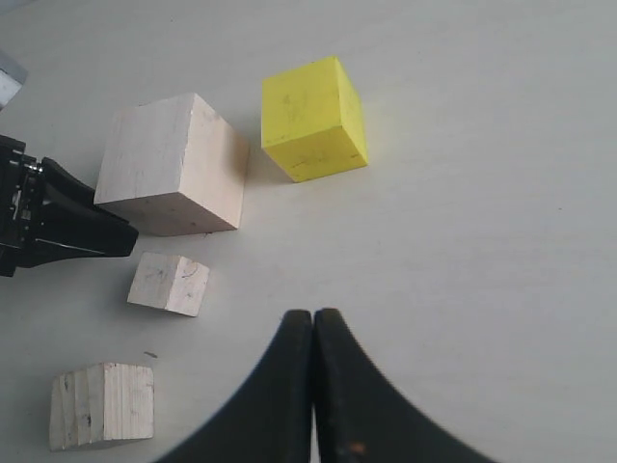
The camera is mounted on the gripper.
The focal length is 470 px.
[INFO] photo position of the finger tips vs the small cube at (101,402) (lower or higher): higher
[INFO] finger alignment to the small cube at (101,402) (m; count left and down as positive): (0.137, 0.158)
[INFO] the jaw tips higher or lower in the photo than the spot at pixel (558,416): higher
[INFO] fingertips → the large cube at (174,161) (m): 0.242
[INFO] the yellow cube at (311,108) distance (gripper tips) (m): 0.232
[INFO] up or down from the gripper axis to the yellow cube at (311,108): up
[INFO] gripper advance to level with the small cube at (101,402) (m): 0.158
